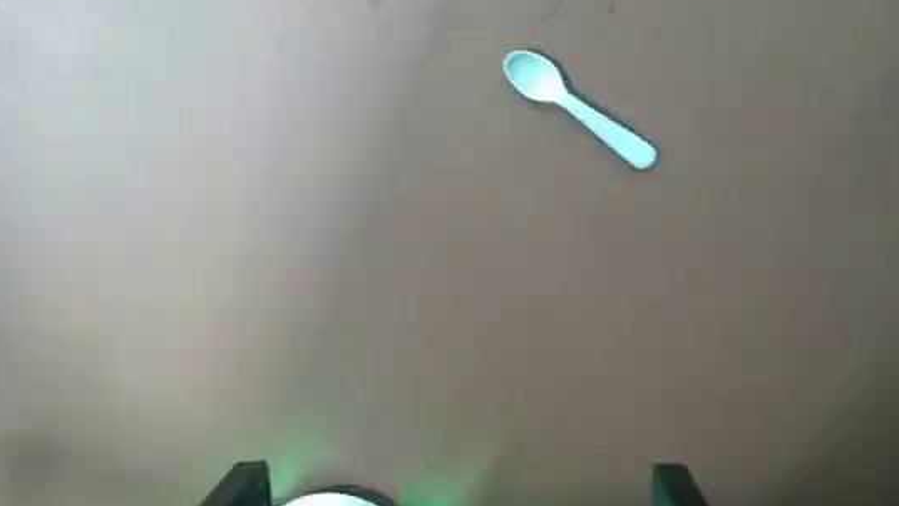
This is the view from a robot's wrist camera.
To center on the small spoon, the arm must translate right.
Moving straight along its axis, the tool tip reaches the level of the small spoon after 39.5 cm.
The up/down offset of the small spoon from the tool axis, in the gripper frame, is 12.3 cm up.
